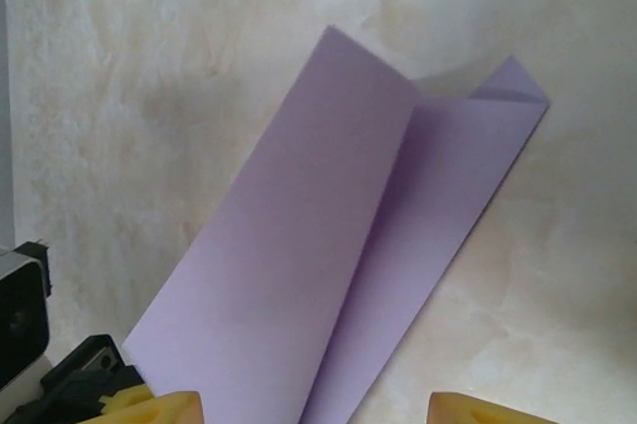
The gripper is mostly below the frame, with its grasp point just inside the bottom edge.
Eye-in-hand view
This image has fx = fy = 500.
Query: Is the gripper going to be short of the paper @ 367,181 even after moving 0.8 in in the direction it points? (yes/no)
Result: Yes.
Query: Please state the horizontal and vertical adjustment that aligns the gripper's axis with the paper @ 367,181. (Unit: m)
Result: right: 0.013, up: 0.031
